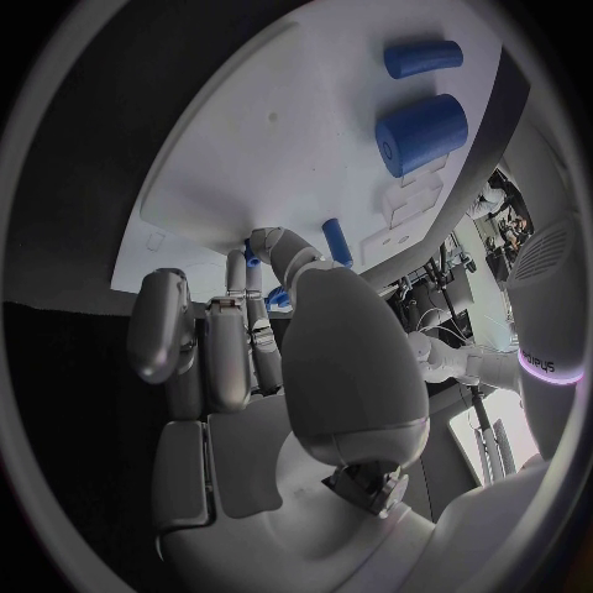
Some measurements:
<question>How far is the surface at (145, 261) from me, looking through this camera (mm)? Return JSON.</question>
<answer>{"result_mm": 110}</answer>
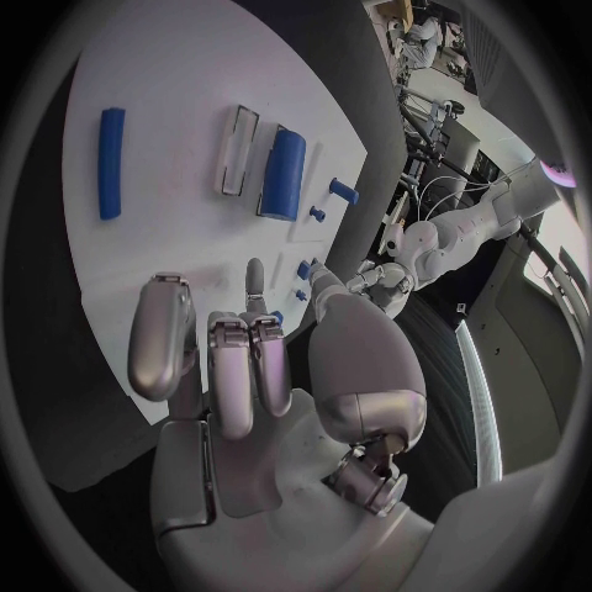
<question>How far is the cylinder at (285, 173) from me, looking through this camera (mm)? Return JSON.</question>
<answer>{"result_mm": 119}</answer>
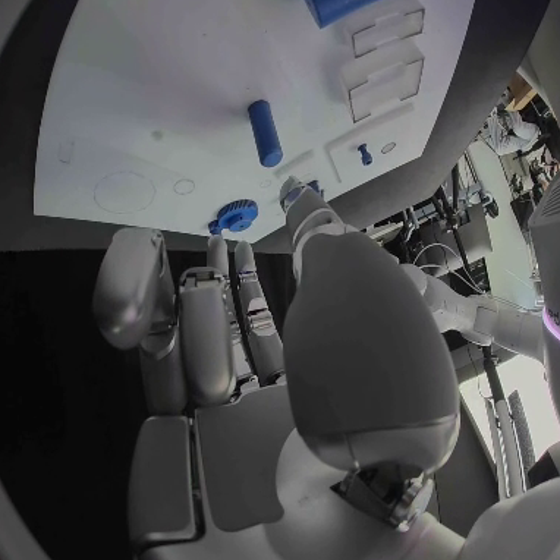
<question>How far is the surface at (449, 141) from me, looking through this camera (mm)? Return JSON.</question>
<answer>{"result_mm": 245}</answer>
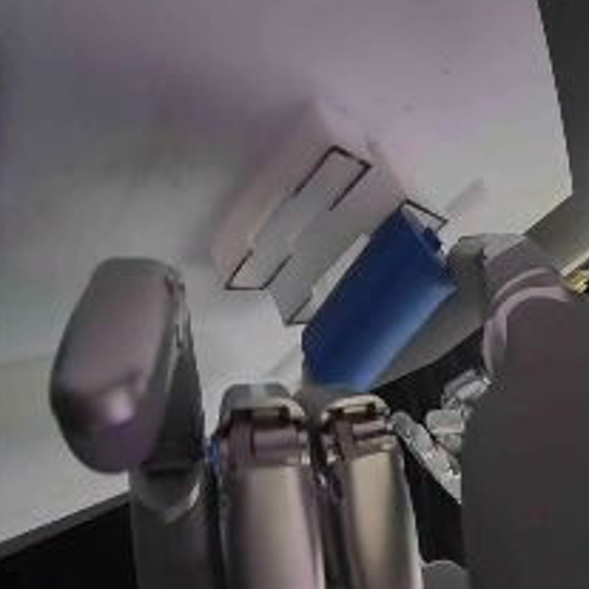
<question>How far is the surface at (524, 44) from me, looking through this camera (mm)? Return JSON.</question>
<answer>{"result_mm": 106}</answer>
